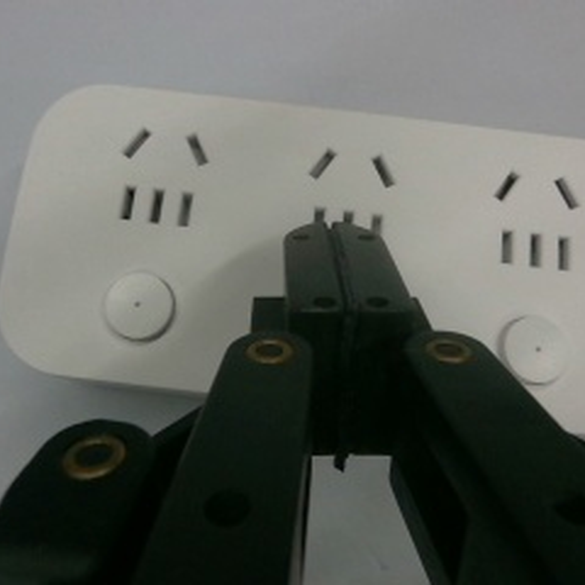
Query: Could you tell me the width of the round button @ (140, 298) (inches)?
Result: 0.6 inches
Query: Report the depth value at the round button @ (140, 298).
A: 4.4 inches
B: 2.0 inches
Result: A: 4.4 inches
